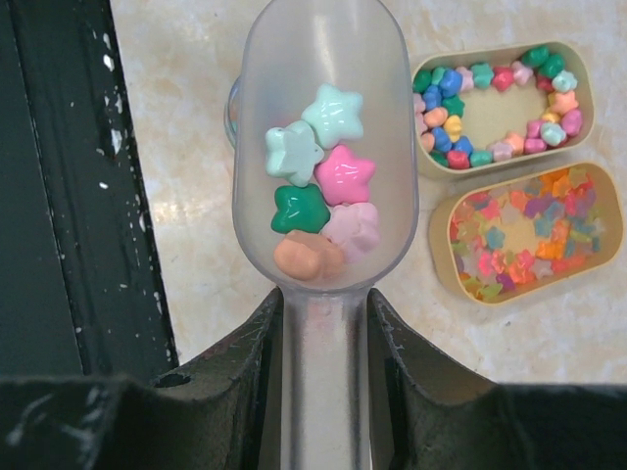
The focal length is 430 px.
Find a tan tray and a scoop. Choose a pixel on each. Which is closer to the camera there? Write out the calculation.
Tan tray: at (606, 203), depth ~ 41.1 cm
Scoop: at (320, 41), depth ~ 12.5 cm
Compare the depths: 12.5 < 41.1
Answer: scoop
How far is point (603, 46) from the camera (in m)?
0.454
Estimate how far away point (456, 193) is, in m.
0.403
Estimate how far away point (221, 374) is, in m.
0.076
